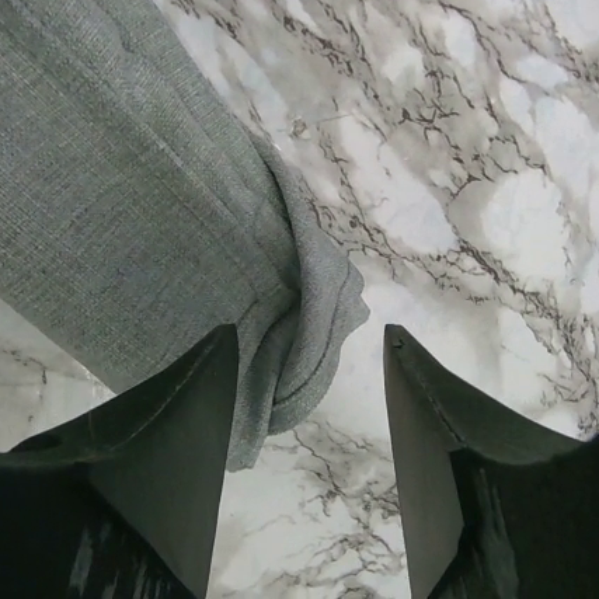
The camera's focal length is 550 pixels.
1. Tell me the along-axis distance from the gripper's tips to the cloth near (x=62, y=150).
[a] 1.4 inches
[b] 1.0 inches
a
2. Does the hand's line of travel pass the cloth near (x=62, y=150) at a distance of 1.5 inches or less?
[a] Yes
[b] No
b
